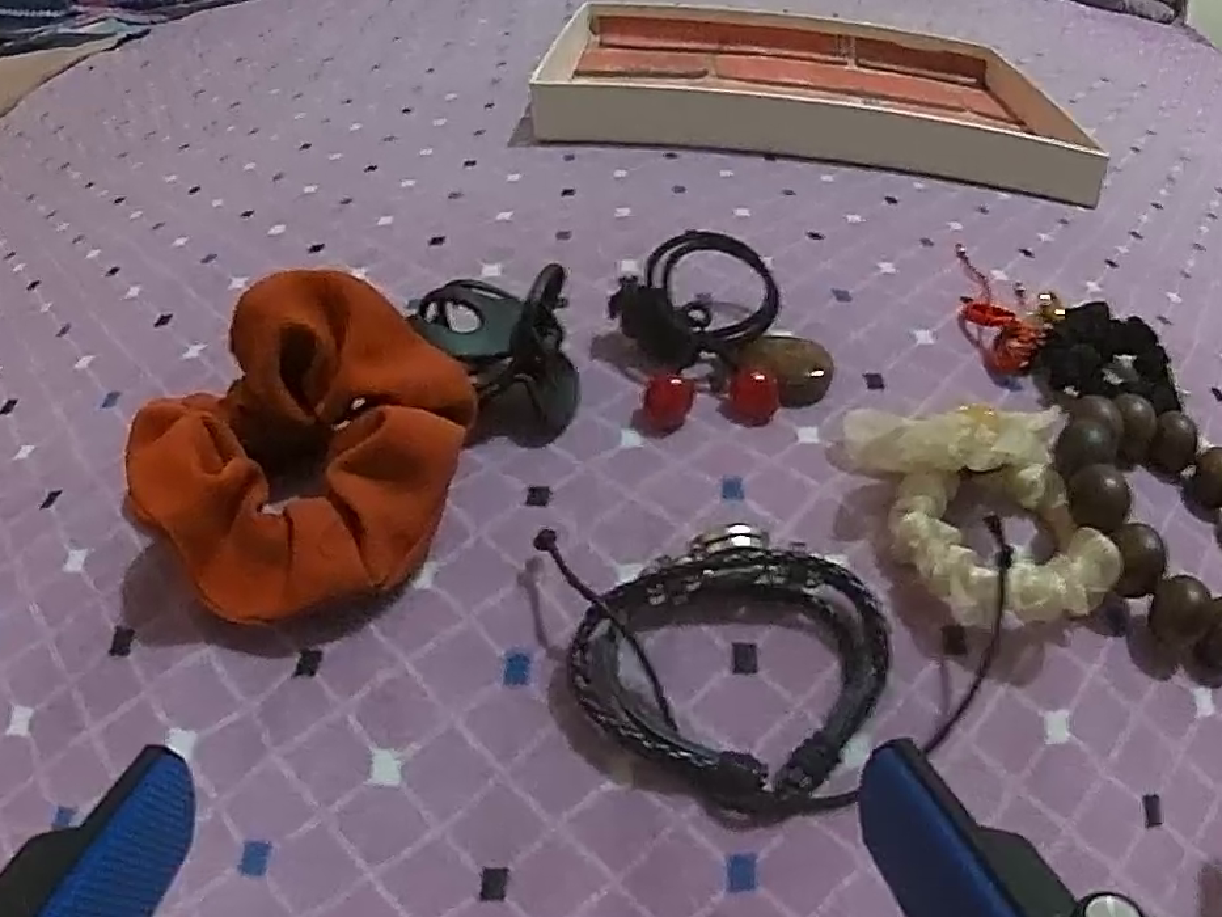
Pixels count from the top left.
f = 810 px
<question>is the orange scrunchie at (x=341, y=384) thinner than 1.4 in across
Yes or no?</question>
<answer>no</answer>
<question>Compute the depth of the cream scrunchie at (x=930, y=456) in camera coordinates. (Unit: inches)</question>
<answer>7.4</answer>
